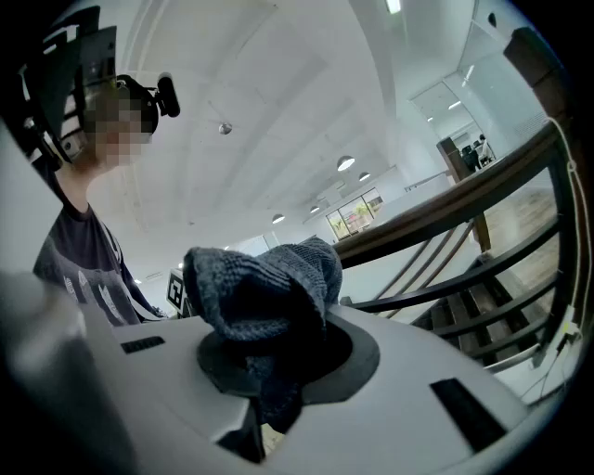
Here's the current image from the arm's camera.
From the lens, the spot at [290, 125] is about 9.2 ft away.
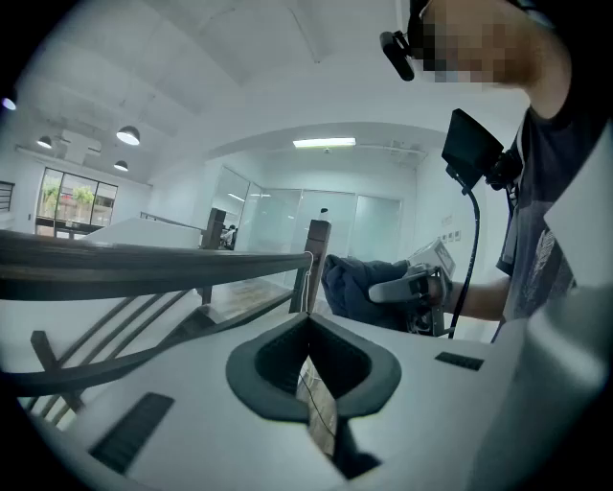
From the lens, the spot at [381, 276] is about 0.6 ft away.
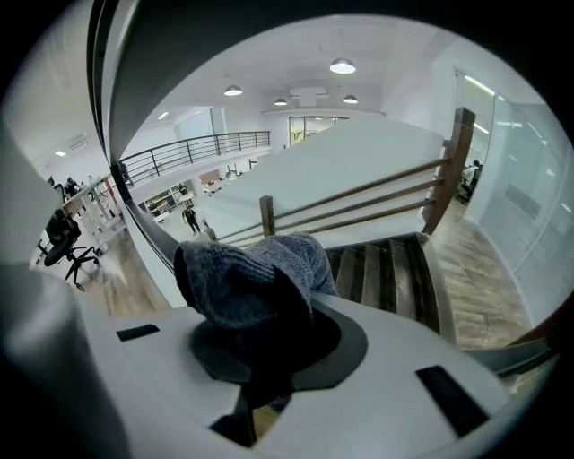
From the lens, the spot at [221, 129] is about 15.1 ft away.
